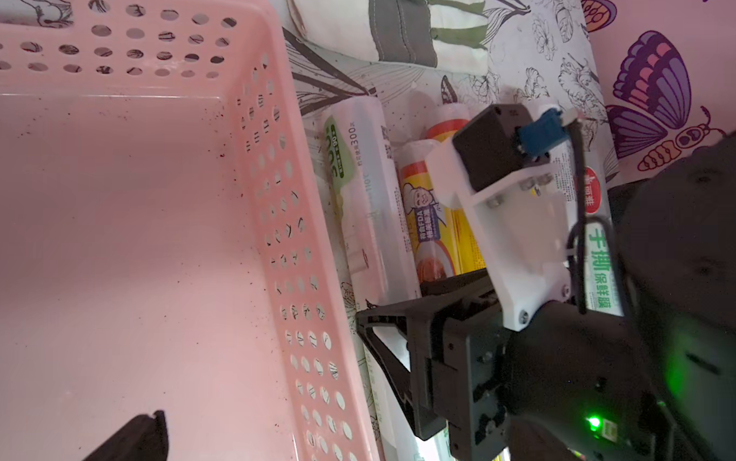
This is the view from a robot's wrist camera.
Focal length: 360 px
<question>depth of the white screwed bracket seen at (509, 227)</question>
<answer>17.0 centimetres.</answer>
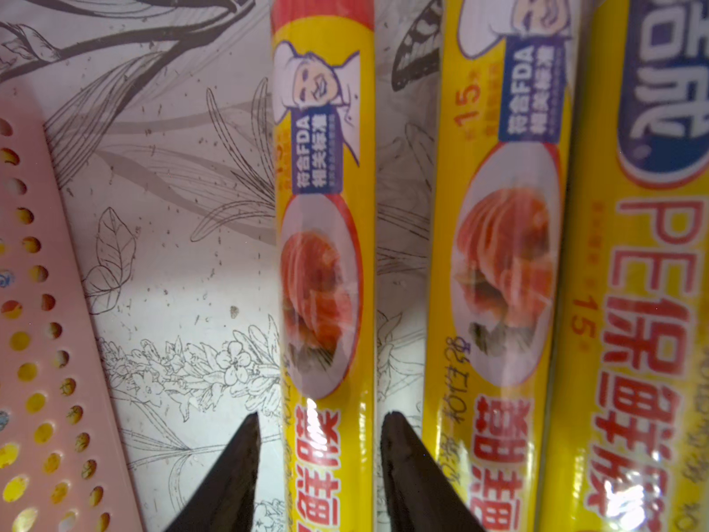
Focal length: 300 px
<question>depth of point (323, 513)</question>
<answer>11.3 centimetres.</answer>
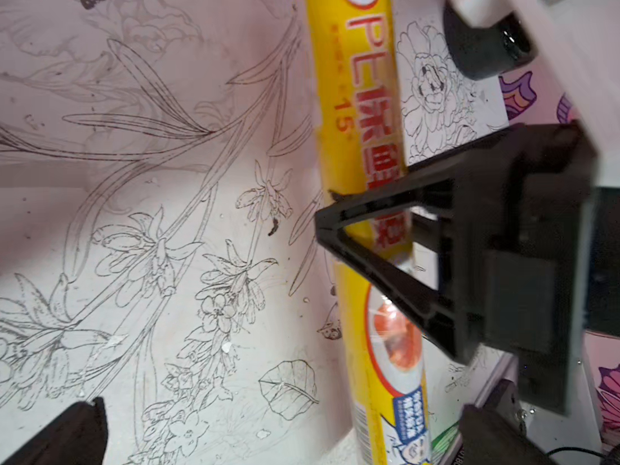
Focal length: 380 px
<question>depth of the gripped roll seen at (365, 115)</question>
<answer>15.2 centimetres.</answer>
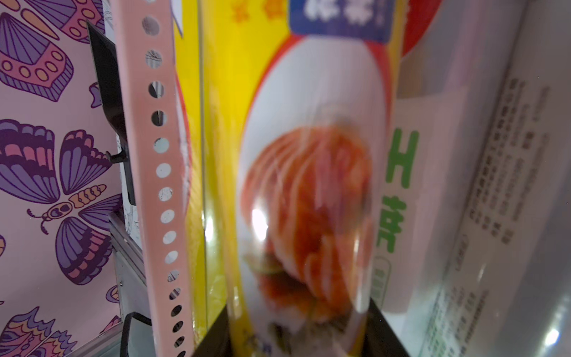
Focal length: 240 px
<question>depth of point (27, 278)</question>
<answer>44.0 centimetres.</answer>
